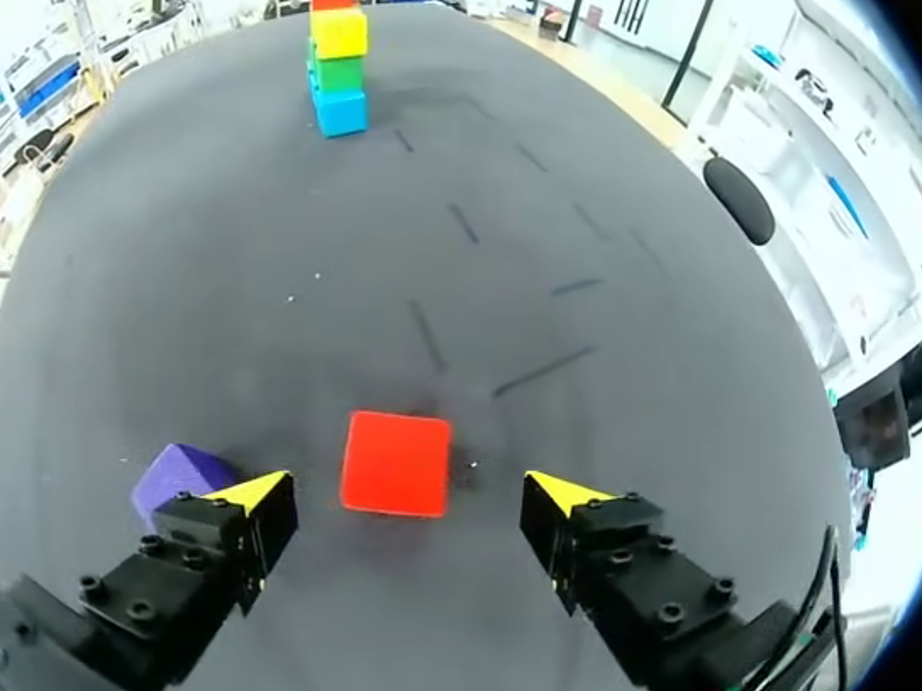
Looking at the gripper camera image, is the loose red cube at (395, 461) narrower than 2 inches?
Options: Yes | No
Yes
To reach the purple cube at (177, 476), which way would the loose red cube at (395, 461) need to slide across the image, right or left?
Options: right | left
left
